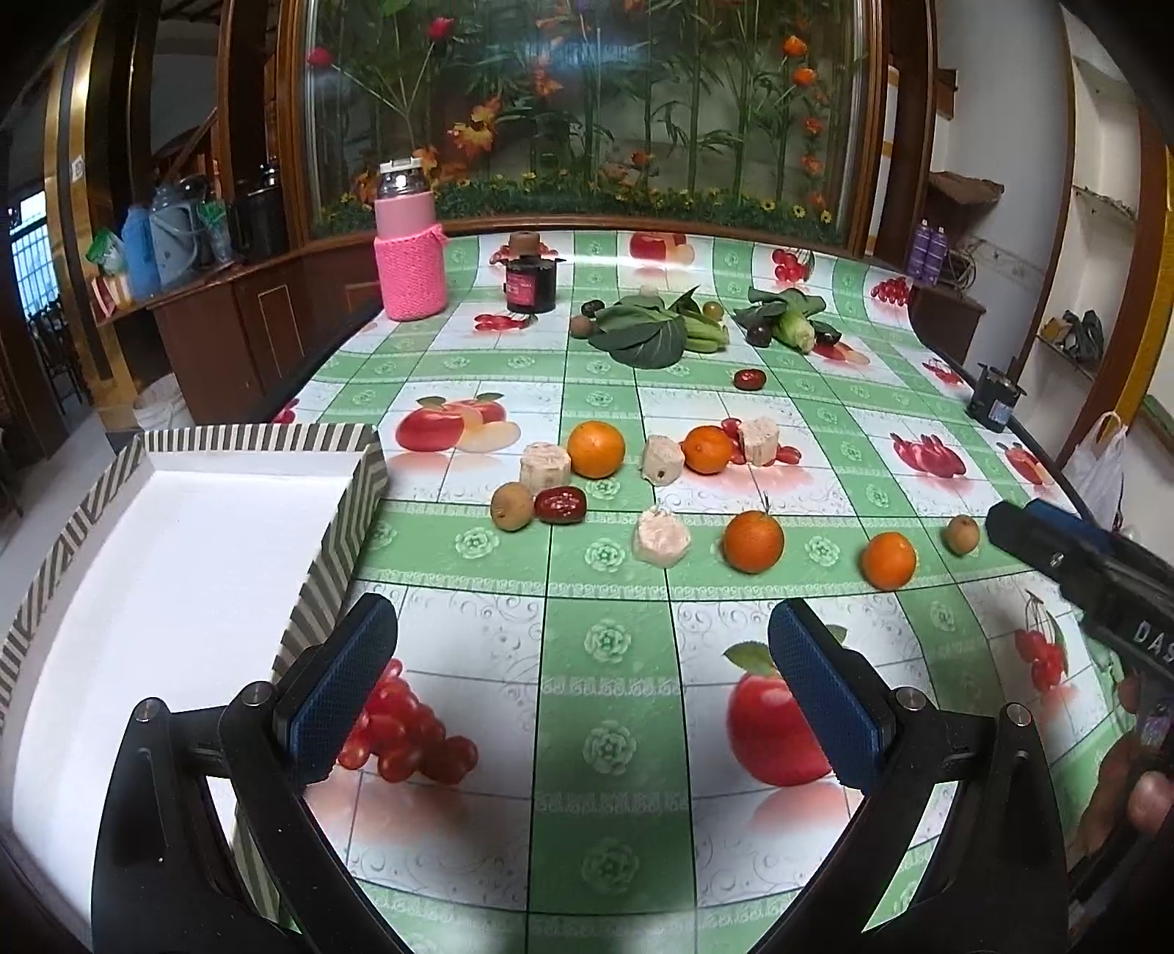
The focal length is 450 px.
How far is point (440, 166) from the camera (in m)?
1.03
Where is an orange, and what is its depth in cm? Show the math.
Position in the image: (753, 541)
Opposite edges: (743, 573), (762, 511)
Span in pixels = sqrt((762 - 743)**2 + (573 - 511)**2) = 65 px
Physical span ~ 3.2 cm
Depth = focal length * physical span / span in pixels = 450 * 3.2 / 65 = 22.2 cm
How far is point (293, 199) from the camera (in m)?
0.96
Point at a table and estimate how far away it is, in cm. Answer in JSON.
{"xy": [608, 770], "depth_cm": 14.5}
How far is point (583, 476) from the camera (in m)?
0.28
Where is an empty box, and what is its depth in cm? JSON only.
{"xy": [257, 439], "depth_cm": 23.7}
